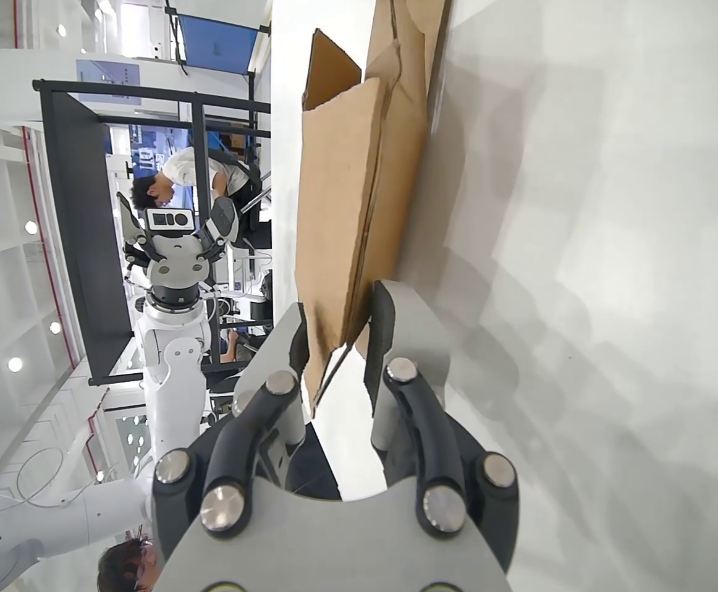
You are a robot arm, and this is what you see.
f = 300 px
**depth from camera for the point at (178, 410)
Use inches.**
18.4 in

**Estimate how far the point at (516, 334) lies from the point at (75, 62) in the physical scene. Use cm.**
438.9 cm

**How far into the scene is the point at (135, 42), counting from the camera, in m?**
3.371 m

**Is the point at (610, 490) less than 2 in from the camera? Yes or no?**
no

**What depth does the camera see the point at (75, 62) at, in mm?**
2488 mm

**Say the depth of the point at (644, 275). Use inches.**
2.7 in

